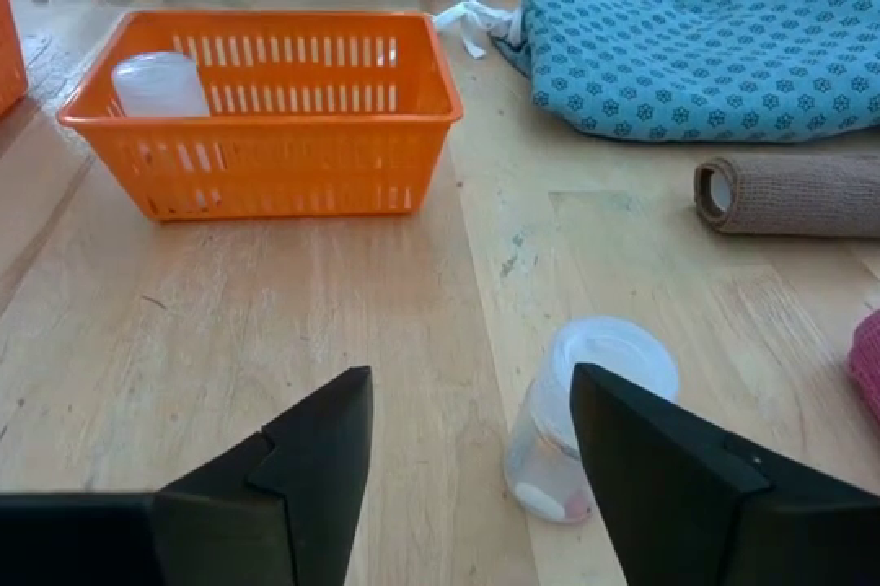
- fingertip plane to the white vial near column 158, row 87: 123 millimetres.
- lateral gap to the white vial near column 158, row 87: Left: 111 millimetres.
